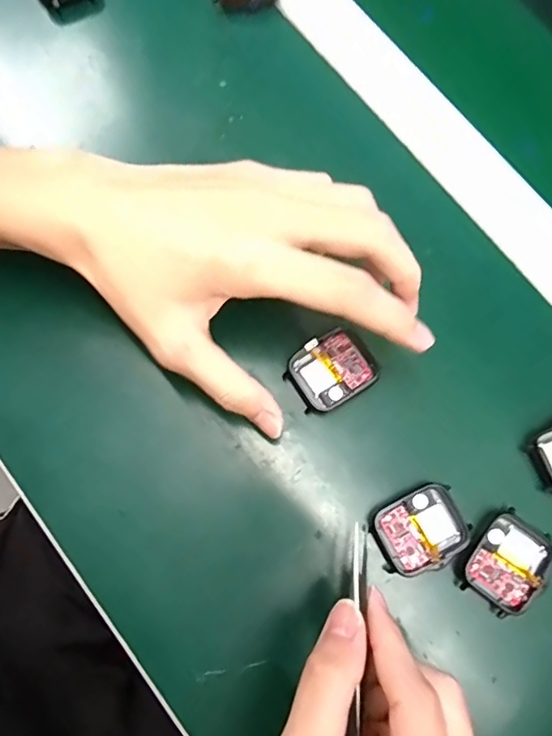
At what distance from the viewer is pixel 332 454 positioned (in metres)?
0.266

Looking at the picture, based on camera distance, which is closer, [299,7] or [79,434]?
[79,434]

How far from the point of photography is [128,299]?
8.95 inches

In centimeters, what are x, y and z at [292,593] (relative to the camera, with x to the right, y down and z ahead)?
(0.9, 11.7, 24.8)

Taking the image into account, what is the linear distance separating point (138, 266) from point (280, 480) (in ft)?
0.425

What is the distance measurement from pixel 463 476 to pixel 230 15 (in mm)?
320

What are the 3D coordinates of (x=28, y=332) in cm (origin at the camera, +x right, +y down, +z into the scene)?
(-14.1, -2.0, 28.3)

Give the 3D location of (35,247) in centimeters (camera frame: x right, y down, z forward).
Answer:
(-11.1, -5.5, 23.1)

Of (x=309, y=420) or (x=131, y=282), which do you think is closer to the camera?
(x=131, y=282)

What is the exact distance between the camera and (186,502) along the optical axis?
267mm

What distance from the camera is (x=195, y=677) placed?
0.238 meters

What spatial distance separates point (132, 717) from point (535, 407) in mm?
397

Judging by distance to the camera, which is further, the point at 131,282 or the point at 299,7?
the point at 299,7

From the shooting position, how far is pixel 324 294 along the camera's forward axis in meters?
0.211

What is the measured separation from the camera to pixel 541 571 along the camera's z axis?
242 mm

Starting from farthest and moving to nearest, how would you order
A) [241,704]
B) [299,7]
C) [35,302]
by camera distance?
1. [299,7]
2. [35,302]
3. [241,704]

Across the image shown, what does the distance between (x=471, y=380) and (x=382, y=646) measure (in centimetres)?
15.1

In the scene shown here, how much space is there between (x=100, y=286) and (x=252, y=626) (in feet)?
0.605

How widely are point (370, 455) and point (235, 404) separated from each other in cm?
8.3

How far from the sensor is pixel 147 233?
0.729 ft

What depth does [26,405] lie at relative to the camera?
28.2cm

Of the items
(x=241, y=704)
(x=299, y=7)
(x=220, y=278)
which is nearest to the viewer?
(x=220, y=278)

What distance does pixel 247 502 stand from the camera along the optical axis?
0.264 m
